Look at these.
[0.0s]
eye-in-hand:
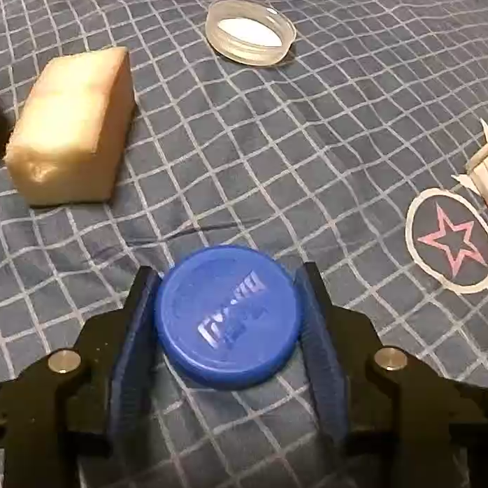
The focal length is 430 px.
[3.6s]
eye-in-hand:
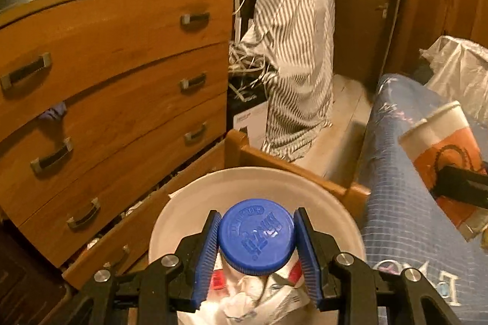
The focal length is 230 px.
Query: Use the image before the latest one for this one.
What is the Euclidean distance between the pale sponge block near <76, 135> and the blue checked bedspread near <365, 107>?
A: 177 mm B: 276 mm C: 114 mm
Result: C: 114 mm
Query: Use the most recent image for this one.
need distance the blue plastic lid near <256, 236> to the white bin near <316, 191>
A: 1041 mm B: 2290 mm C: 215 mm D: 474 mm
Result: C: 215 mm
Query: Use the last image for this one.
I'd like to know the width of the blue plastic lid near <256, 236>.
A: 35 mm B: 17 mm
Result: A: 35 mm
